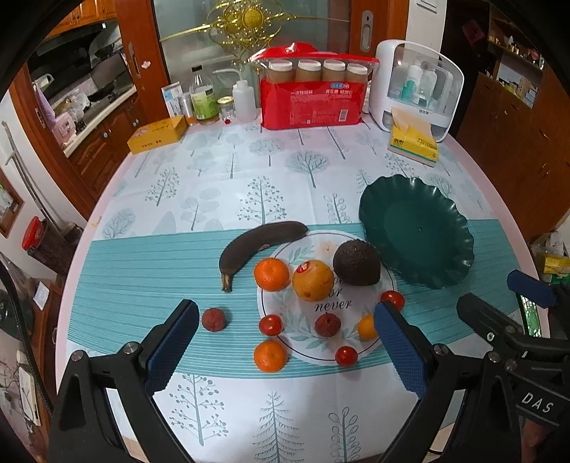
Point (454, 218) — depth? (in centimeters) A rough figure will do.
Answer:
33 centimeters
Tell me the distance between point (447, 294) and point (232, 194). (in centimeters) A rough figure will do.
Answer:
42 centimeters
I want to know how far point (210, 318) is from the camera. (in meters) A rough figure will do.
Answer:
0.25 meters
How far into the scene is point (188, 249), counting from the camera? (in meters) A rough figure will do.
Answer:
0.34 meters
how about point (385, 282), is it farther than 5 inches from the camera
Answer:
yes
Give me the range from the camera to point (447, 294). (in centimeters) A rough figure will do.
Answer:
28 centimeters
